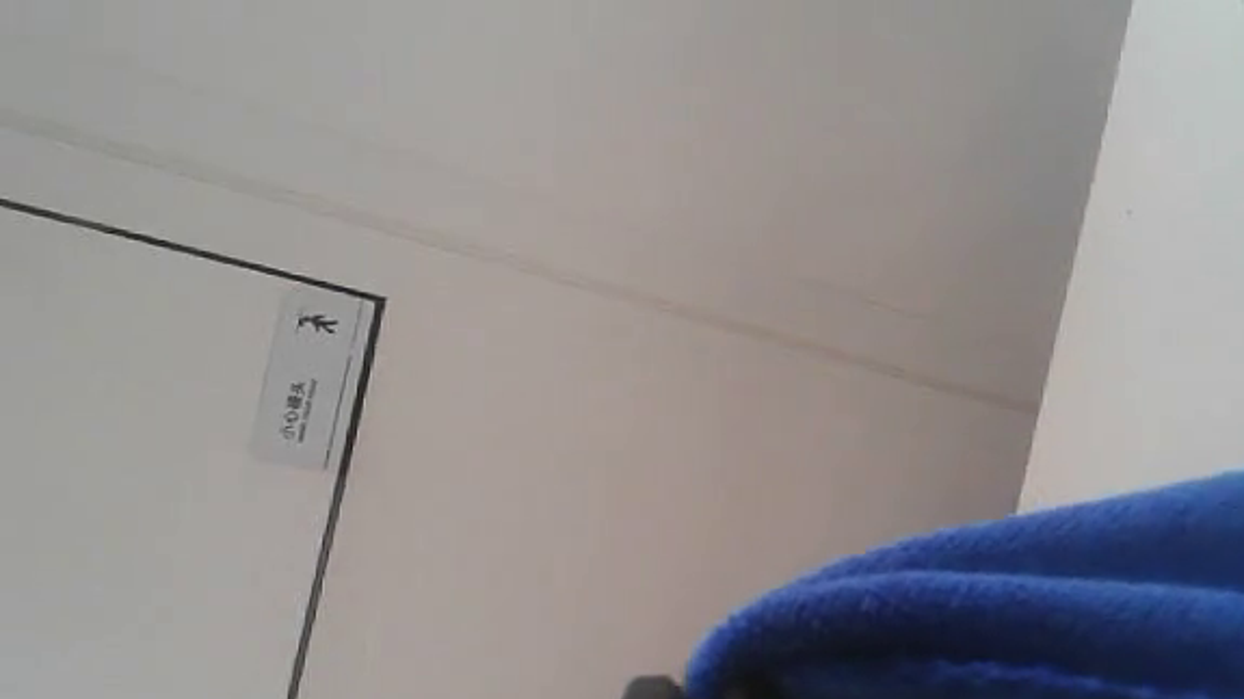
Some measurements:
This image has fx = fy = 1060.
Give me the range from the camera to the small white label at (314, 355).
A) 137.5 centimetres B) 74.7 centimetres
B)
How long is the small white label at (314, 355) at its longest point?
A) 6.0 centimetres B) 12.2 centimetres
B)
